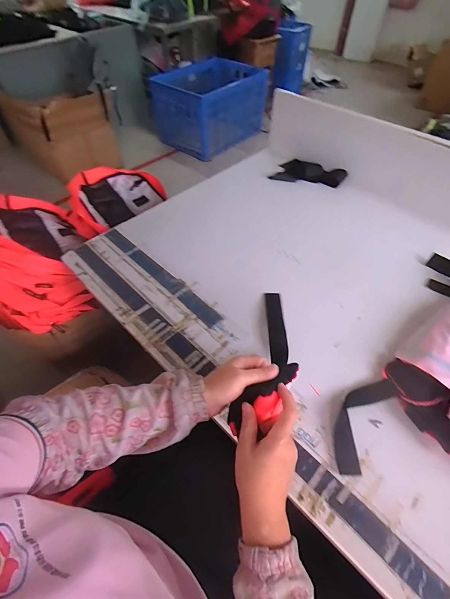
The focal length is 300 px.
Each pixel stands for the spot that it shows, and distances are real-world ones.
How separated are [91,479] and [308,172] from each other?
1.227m

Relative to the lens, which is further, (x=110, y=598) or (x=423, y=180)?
(x=423, y=180)

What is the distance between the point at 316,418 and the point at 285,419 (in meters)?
0.229

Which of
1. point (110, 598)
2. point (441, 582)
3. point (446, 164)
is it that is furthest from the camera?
point (446, 164)

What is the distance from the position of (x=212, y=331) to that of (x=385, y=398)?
0.361m

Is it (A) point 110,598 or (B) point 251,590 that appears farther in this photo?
(B) point 251,590

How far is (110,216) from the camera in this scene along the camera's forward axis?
111.6cm

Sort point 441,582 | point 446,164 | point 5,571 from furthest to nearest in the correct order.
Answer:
point 446,164
point 441,582
point 5,571

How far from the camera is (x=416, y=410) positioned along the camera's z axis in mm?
544

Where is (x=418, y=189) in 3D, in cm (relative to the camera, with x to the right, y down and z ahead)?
(65.1, -37.2, 102.3)

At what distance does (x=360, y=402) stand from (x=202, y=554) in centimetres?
36.9

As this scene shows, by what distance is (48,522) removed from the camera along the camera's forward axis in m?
0.281

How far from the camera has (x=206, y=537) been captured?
1.661 ft

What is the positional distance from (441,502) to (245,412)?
356mm

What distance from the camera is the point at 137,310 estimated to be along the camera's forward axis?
2.336 feet

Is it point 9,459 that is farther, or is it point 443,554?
point 443,554

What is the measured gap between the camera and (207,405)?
1.342ft

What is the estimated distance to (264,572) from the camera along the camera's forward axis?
302 mm

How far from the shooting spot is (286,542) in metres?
0.322

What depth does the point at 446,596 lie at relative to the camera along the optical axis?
40.6 cm

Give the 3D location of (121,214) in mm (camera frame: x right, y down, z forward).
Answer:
(-388, -320, 1144)

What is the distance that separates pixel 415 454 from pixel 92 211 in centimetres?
113.7

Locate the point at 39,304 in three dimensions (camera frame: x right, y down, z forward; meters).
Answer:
(-0.543, 0.015, 0.889)
